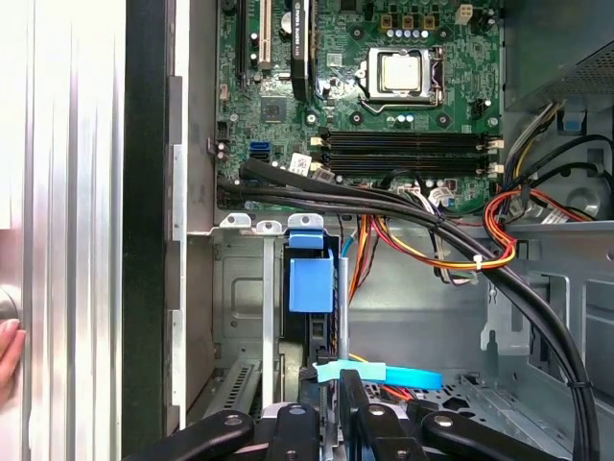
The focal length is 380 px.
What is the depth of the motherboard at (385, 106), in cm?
33.0
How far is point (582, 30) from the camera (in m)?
0.241
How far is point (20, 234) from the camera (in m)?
0.341
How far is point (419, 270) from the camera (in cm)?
34.3
